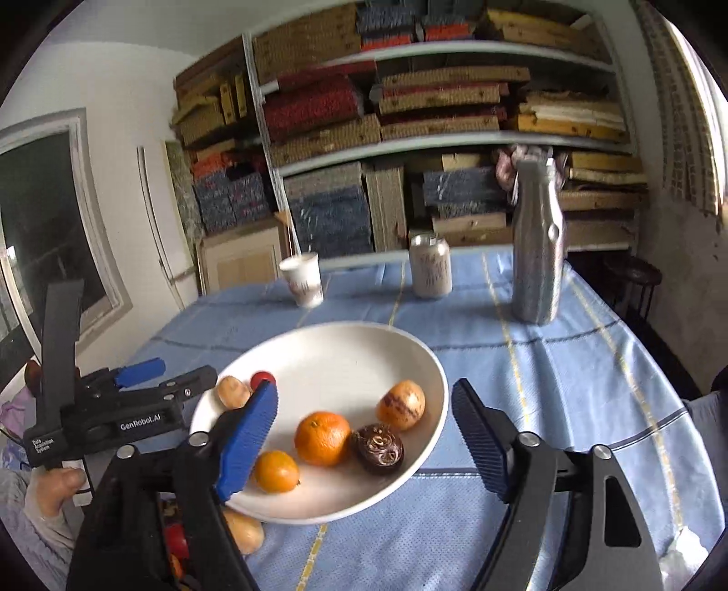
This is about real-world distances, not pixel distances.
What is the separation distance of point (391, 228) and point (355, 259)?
237mm

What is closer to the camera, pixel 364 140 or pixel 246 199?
pixel 364 140

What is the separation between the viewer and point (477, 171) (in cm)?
107.9

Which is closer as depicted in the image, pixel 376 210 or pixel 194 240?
pixel 376 210

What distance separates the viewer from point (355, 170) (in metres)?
1.20

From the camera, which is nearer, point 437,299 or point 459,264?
point 437,299

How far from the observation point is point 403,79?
3.143ft

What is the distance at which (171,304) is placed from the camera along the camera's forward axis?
1.31 metres

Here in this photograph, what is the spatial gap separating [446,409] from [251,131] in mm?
1846

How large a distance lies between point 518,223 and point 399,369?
23.0cm

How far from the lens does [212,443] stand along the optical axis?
0.218ft

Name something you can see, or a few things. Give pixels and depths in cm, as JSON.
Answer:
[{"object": "tan fruit", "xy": [243, 529], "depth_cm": 14.1}, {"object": "round orange tangerine", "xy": [322, 438], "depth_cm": 19.4}]

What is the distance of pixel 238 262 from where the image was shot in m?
1.37

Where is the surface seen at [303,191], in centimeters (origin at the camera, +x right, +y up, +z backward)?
(-31.2, 58.9, -128.0)

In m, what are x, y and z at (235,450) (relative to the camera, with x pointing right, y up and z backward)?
(-0.038, -0.041, -0.069)

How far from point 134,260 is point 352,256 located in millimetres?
1177

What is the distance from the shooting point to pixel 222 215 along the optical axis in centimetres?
145.3

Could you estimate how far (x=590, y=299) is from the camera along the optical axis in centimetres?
31.7
